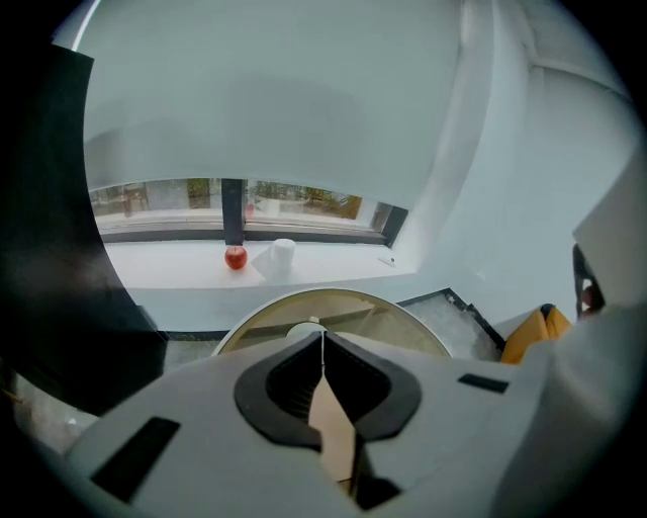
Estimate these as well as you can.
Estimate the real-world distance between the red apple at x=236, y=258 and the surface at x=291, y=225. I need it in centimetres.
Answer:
38.6
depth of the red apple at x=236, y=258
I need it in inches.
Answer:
19.0
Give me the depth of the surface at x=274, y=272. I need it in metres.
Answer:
0.531
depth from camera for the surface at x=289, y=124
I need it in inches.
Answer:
15.2
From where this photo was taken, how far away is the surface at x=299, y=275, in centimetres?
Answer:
56.6
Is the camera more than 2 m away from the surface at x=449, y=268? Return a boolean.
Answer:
False
